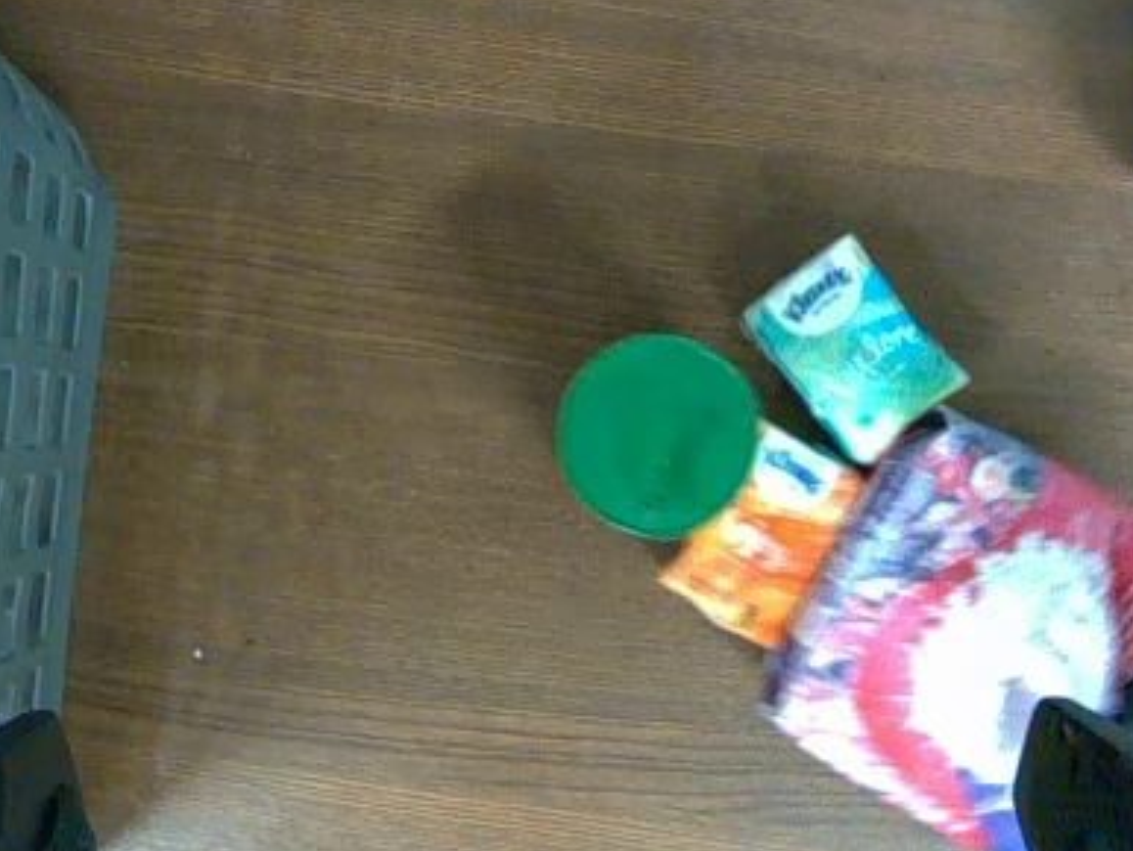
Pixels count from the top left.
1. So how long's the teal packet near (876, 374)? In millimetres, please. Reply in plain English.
Around 71 millimetres, longest side.
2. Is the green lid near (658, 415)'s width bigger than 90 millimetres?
no
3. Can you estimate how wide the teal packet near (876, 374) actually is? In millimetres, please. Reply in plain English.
Probably around 50 millimetres.
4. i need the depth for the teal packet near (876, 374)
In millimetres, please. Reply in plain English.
Estimated at 358 millimetres.
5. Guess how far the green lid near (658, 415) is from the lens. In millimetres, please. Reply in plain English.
Close to 310 millimetres.
